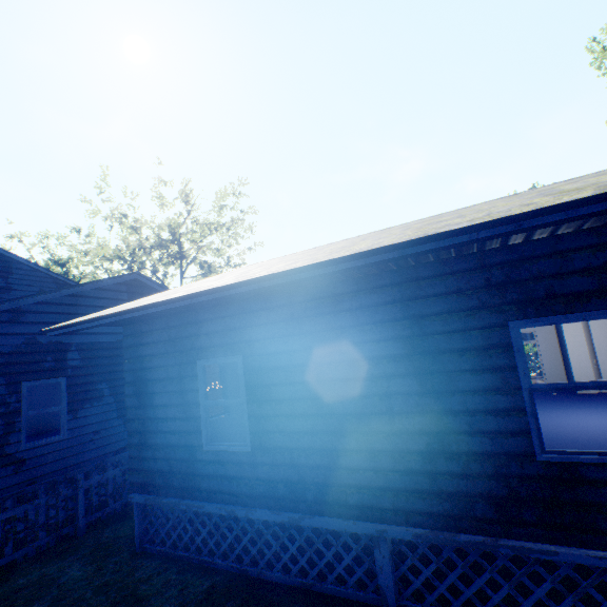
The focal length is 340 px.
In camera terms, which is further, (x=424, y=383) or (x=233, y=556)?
(x=233, y=556)

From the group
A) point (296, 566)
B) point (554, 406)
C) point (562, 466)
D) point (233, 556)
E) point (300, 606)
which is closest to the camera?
point (562, 466)

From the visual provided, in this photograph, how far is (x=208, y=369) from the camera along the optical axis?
1407 cm

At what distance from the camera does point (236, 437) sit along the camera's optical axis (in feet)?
31.9

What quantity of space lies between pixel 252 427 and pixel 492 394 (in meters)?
3.61

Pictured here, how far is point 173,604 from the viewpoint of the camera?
5.05 metres

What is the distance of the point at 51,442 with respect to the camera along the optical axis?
8.51 m

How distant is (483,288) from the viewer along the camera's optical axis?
4.30 metres

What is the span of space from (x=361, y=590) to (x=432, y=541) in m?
1.46

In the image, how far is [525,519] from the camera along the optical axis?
3.95 metres

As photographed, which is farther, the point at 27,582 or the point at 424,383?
the point at 27,582

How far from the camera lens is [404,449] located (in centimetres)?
457

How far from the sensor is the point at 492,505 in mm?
4095

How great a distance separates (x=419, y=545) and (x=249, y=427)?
2.92 meters

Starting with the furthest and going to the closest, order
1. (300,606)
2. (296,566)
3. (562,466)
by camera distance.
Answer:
(296,566), (300,606), (562,466)

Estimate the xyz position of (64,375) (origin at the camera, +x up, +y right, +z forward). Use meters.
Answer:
(-1.98, -6.55, 9.06)

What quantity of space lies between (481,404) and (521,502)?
1.13 m

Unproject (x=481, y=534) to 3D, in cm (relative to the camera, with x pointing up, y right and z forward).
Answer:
(-277, 212, 412)

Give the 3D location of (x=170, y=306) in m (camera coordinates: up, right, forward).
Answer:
(-0.04, -2.00, 4.98)

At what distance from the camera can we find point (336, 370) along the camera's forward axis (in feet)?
16.6

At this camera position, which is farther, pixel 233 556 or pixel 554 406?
pixel 554 406

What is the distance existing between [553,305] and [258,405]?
4323 mm

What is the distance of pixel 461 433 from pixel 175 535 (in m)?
5.55
